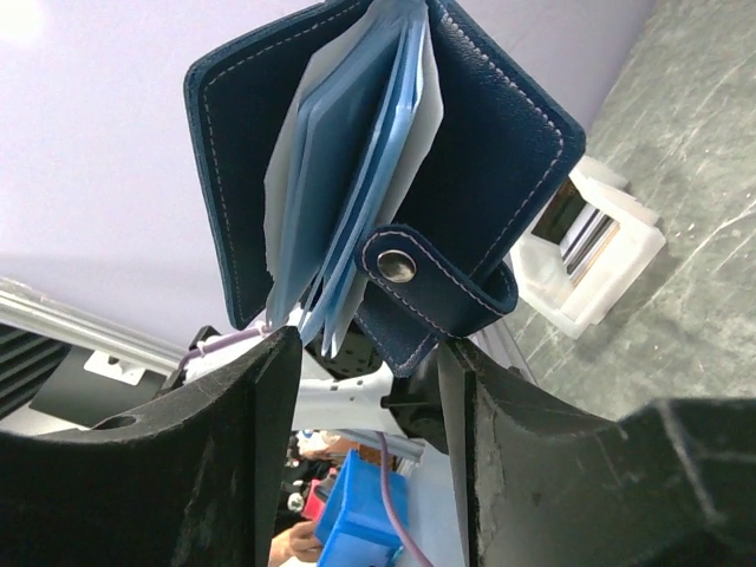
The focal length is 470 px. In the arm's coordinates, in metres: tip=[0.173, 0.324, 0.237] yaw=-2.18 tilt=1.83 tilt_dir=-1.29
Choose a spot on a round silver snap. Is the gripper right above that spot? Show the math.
Round silver snap: pixel (397, 266)
Spot straight below the gripper: (377, 332)
Offset right in the image ≈ 0.027 m
Offset up in the image ≈ -0.036 m (as if seen from straight overhead; perspective puts the point's pixel above the landing spot)
Image right, in the arm's axes = (cos(yaw), sin(yaw)) = (cos(-2.18), sin(-2.18)) = (-0.572, -0.820)
Image up, in the arm's axes = (-sin(yaw), cos(yaw)) = (0.820, -0.572)
Move = offset right × image right + offset up × image up = 0.027 × (-0.572, -0.820) + (-0.036) × (0.820, -0.572) = (-0.045, -0.002) m
Target = tip + move = (0.173, 0.324) + (-0.045, -0.002) = (0.128, 0.322) m
Distance to move = √((-0.045)² + (-0.002)²) = 0.045 m
Lined up (within 0.02 m)? 0.045 ≥ 0.02, so no
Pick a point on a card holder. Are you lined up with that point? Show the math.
Card holder: pixel (504, 148)
Spot straight below the gripper: (377, 332)
Offset right in the image ≈ 0.060 m
Offset up in the image ≈ -0.040 m (as if seen from straight overhead; perspective puts the point's pixel above the landing spot)
Image right, in the arm's axes = (cos(yaw), sin(yaw)) = (cos(-2.18), sin(-2.18)) = (-0.572, -0.820)
Image up, in the arm's axes = (-sin(yaw), cos(yaw)) = (0.820, -0.572)
Move = offset right × image right + offset up × image up = 0.060 × (-0.572, -0.820) + (-0.040) × (0.820, -0.572) = (-0.067, -0.026) m
Target = tip + move = (0.173, 0.324) + (-0.067, -0.026) = (0.106, 0.298) m
Distance to move = √((-0.067)² + (-0.026)²) = 0.072 m
Lined up (within 0.02 m)? 0.072 ≥ 0.02, so no
